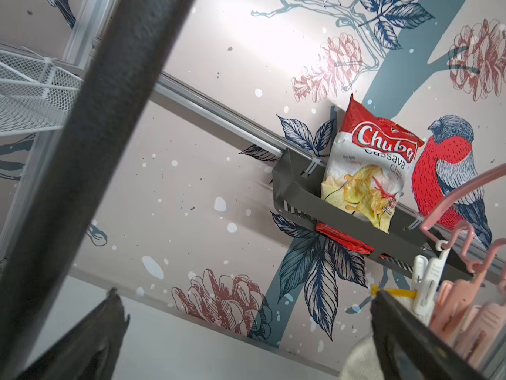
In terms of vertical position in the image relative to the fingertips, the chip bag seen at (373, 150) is further up.
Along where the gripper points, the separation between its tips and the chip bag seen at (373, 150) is 36.0 cm.
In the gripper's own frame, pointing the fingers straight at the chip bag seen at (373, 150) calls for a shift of 24.0 cm to the right and 10.7 cm down.
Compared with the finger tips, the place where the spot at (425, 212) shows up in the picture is higher.
